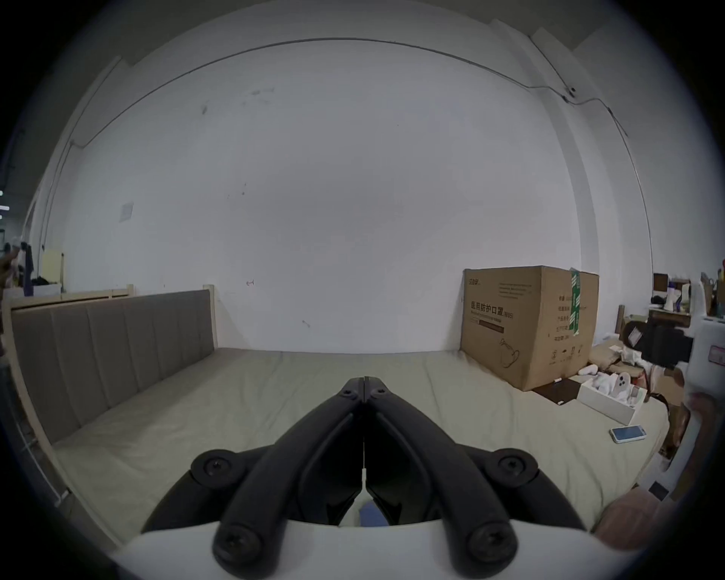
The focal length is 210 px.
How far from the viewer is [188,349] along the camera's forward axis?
80.1 cm

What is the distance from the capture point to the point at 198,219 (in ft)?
3.478

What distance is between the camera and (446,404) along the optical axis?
0.622 meters

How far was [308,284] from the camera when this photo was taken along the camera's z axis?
1.147 meters

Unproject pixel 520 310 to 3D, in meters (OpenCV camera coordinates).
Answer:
(0.645, 0.081, 0.722)

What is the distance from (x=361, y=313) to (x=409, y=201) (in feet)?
2.334

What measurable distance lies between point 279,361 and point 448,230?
118.7 cm

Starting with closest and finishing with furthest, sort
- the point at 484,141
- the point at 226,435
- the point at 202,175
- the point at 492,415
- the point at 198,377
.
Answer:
the point at 226,435, the point at 492,415, the point at 198,377, the point at 202,175, the point at 484,141

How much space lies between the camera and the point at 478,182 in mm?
1191

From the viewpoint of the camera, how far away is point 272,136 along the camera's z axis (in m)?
1.073

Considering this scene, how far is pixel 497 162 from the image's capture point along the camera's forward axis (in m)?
1.191

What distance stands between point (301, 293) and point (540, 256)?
172.0 cm

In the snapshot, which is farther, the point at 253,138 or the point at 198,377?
the point at 253,138

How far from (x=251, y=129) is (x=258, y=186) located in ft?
1.599

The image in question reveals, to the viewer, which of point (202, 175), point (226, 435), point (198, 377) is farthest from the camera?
point (202, 175)

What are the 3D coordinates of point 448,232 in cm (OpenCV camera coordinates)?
(51.5, -35.5, 119.6)

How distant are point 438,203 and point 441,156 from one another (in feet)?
1.145

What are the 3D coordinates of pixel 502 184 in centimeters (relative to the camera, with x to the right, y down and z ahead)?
(100.0, -76.1, 120.5)

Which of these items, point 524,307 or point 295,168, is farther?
point 295,168

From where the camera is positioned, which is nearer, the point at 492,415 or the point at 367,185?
the point at 492,415

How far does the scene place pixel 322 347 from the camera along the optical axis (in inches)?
46.01

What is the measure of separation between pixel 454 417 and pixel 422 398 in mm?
145

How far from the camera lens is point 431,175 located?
3.826ft
